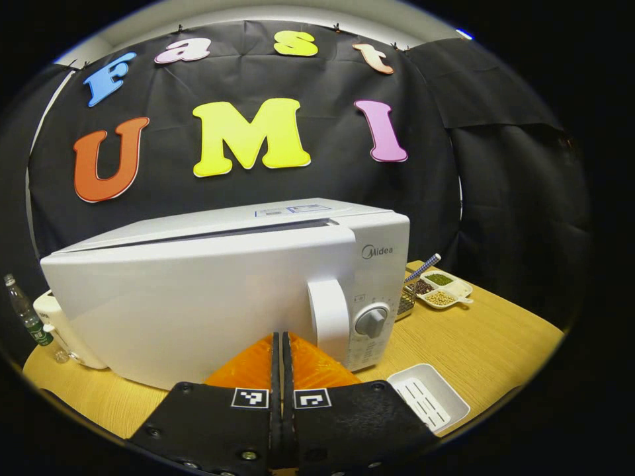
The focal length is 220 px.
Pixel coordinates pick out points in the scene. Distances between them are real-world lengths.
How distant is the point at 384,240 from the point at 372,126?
2.130 ft

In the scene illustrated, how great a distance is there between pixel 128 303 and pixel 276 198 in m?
0.513

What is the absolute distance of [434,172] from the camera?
688 millimetres

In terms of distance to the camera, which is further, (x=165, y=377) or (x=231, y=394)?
(x=165, y=377)

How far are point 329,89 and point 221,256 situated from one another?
775 millimetres

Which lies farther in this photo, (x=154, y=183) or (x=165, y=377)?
(x=154, y=183)

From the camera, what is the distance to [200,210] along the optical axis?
50.5 cm

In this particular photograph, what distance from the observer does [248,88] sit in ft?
1.600

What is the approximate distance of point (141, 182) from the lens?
41.5 centimetres

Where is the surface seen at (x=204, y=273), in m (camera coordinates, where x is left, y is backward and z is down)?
(0.070, -0.117, 0.025)

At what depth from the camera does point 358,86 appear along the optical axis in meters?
0.609

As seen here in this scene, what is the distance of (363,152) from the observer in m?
0.636

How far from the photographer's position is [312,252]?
13.3cm

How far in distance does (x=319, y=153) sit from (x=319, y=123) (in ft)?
0.404

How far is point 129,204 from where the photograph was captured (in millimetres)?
406

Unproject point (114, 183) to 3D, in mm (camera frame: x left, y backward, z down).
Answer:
(564, -371, -185)
